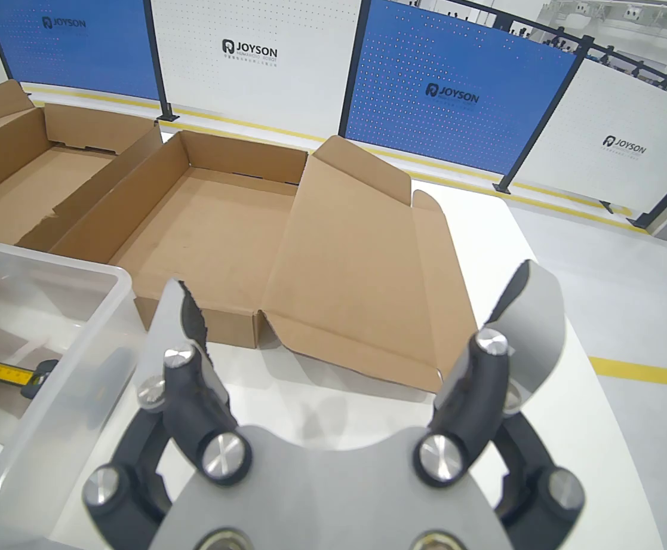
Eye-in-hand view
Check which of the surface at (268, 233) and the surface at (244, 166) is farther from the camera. surface at (244, 166)
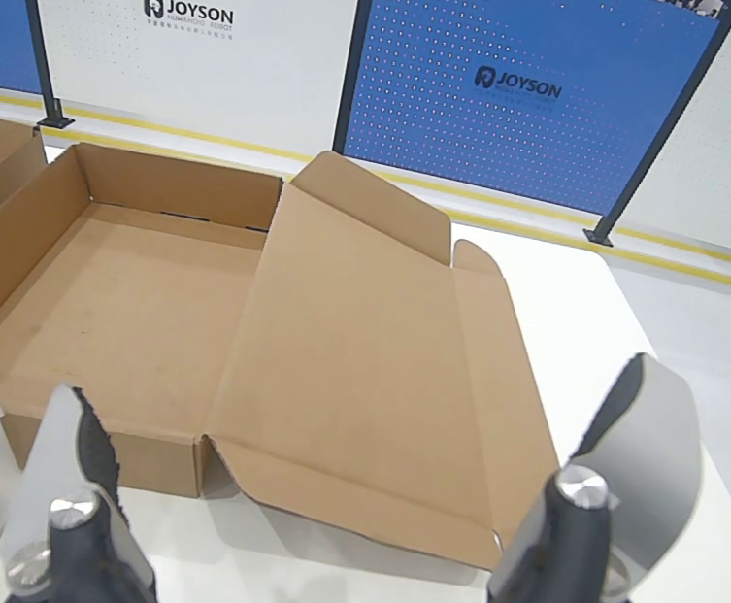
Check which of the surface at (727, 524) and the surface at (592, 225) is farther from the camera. surface at (592, 225)
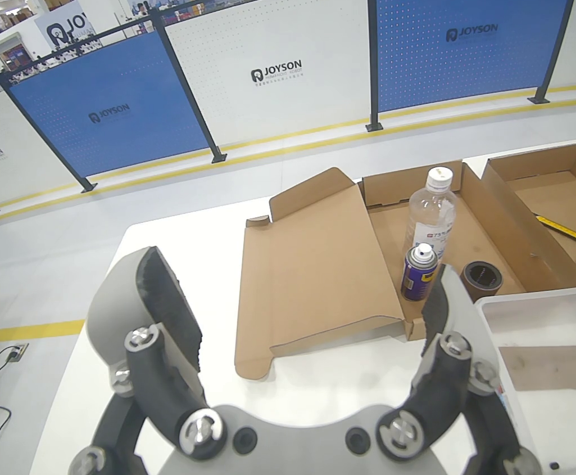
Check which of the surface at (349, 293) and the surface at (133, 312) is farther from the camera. surface at (349, 293)
